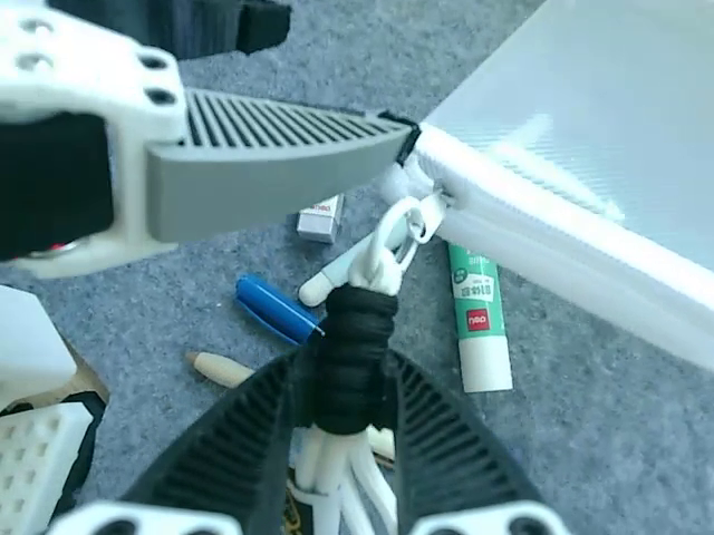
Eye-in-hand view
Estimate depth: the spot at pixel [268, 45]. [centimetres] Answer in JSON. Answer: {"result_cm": 15.2}
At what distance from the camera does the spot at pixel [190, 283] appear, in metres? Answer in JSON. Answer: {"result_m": 0.227}
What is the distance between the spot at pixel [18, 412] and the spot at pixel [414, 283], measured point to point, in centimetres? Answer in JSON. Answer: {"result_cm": 17.0}
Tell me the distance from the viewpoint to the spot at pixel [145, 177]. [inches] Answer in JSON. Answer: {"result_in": 3.5}
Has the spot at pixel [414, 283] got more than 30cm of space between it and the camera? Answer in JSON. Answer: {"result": false}
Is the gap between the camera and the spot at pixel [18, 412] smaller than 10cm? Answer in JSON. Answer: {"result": false}
